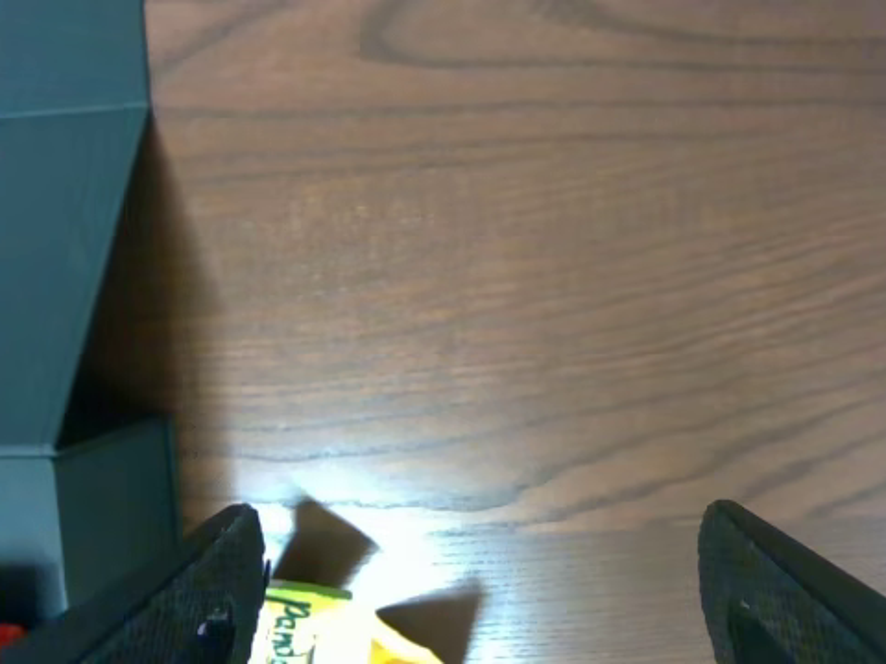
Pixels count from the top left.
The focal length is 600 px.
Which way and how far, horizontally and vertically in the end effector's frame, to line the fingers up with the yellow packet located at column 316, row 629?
You'd move 7.9 cm to the left and 18.9 cm down.

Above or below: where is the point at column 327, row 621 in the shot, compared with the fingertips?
In the shot, the point at column 327, row 621 is below the fingertips.

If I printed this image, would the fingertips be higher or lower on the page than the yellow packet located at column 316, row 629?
The fingertips are higher in the image.

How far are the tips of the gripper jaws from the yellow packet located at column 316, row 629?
The gap is 24.6 cm.

